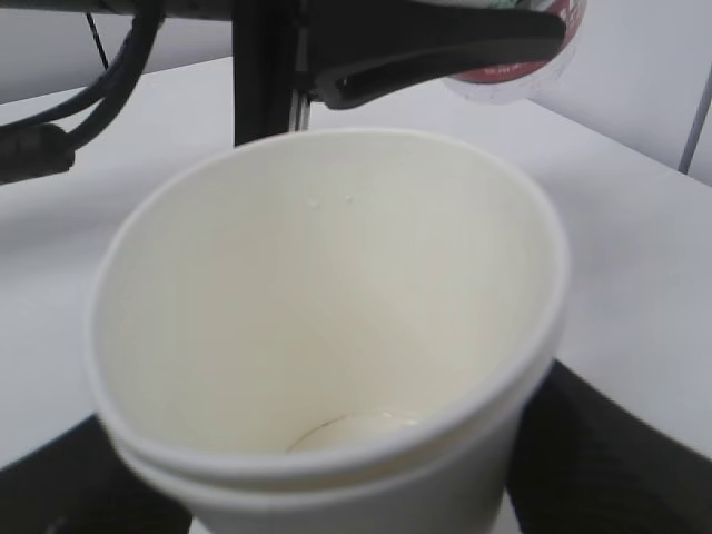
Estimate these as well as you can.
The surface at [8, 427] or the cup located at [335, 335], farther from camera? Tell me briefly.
Farther: the surface at [8, 427]

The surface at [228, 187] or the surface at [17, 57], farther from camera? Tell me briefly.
Farther: the surface at [17, 57]

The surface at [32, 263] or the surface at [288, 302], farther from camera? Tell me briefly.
Farther: the surface at [32, 263]

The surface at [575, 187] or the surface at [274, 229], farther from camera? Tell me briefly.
Farther: the surface at [575, 187]

